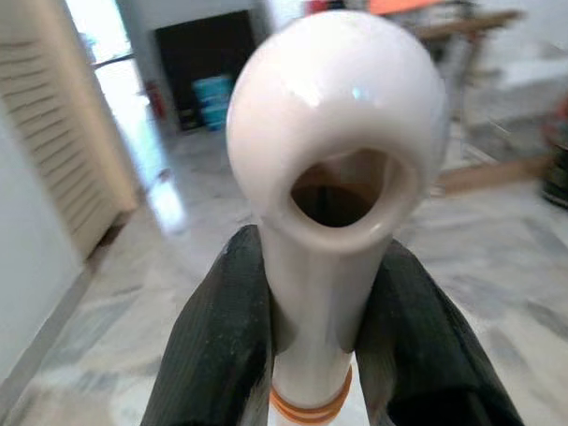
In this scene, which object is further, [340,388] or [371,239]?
[340,388]

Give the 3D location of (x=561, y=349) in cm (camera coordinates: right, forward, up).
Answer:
(66.1, 89.1, -32.5)

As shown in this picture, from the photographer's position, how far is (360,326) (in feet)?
0.251

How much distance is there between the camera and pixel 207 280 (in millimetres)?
77

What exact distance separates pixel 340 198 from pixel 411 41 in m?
0.026

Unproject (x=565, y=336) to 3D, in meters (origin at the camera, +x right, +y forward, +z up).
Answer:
(0.686, 0.913, -0.301)

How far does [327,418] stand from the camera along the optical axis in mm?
101

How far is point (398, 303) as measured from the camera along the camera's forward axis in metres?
0.064

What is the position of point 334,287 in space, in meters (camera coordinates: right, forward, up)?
(0.009, 0.064, -0.013)

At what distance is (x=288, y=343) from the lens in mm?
79

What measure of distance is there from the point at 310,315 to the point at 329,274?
1.2 cm

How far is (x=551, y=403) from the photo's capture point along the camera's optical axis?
32.04 inches

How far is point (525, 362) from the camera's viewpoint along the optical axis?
0.879 meters

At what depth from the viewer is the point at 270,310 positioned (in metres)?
0.073

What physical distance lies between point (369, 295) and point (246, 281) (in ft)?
0.076

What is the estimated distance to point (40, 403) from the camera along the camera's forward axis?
3.442ft

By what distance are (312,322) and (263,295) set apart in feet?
0.036
